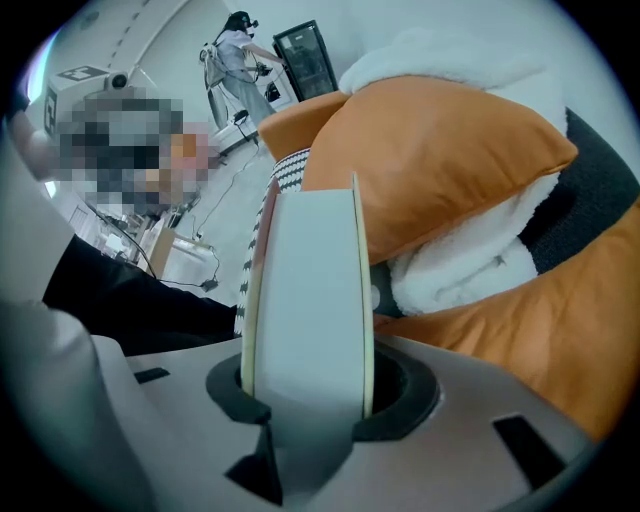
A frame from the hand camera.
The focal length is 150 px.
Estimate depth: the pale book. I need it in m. About 0.084 meters
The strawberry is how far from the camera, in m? Strawberry not found
